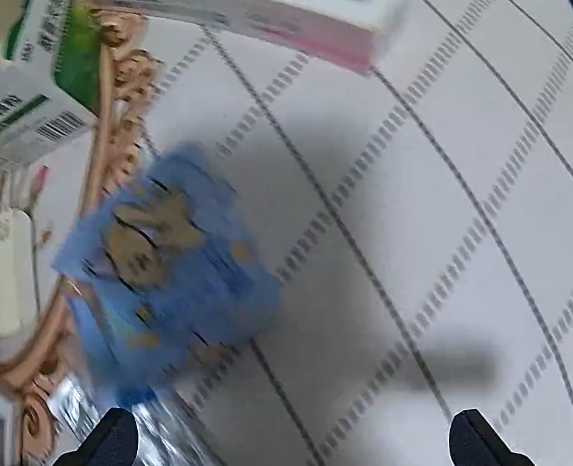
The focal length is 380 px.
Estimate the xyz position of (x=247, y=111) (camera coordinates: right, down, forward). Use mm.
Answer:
(-17, -56, 170)

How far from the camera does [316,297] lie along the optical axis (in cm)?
14.8

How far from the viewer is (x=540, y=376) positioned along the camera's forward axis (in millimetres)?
126

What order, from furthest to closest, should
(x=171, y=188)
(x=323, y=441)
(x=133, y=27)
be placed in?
1. (x=133, y=27)
2. (x=171, y=188)
3. (x=323, y=441)

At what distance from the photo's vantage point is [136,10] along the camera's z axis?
7.96 inches

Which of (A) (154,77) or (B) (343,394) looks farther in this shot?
(A) (154,77)

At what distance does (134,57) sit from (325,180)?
0.135m

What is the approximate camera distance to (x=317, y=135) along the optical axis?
16.2 cm

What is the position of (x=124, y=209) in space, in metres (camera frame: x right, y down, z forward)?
(-0.071, -0.012, 0.159)

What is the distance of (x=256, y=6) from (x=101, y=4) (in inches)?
5.17

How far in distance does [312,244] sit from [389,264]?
31mm

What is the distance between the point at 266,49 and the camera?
0.177 meters

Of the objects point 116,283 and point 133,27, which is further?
point 133,27

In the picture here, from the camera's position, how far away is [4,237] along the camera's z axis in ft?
0.602

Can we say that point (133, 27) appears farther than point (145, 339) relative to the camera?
Yes

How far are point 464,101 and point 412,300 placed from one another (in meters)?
0.094

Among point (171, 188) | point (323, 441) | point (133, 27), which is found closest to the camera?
point (323, 441)

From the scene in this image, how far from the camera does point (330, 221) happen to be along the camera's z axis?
0.153 m

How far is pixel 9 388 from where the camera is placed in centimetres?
16.7

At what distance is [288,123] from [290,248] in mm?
56

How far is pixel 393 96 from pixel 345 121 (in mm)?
25

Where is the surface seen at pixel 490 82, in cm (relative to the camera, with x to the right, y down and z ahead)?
(9.4, -7.6, 15.6)

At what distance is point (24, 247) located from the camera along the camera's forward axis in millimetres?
179
